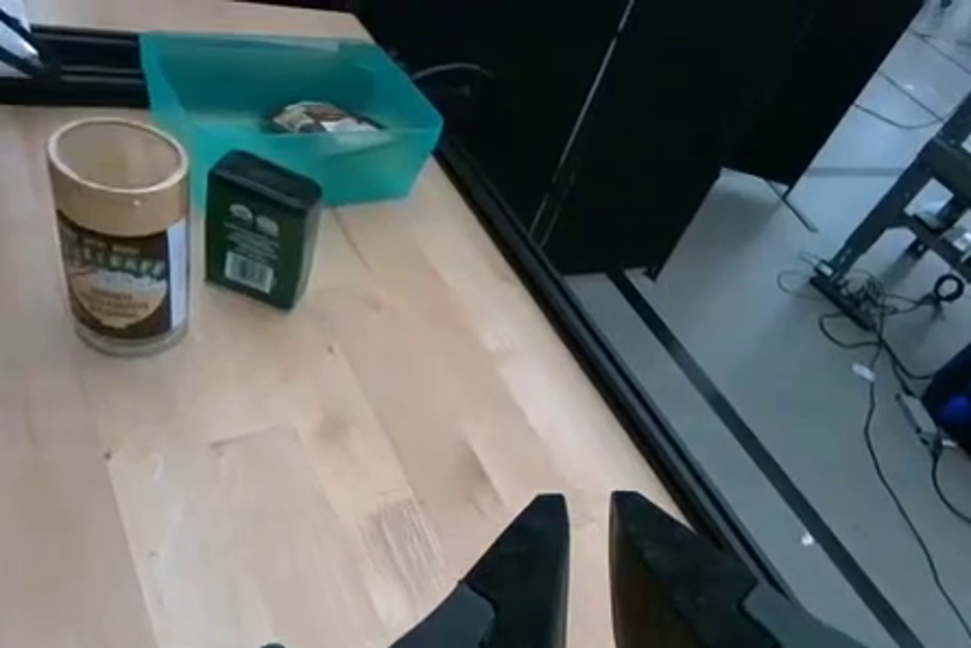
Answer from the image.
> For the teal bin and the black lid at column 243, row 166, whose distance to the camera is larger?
The farther one is the teal bin.
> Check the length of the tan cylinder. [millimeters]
Looks like 118 mm.
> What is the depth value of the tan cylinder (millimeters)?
About 334 mm from the camera.
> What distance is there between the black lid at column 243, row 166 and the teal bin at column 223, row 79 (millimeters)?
The distance is about 191 mm.
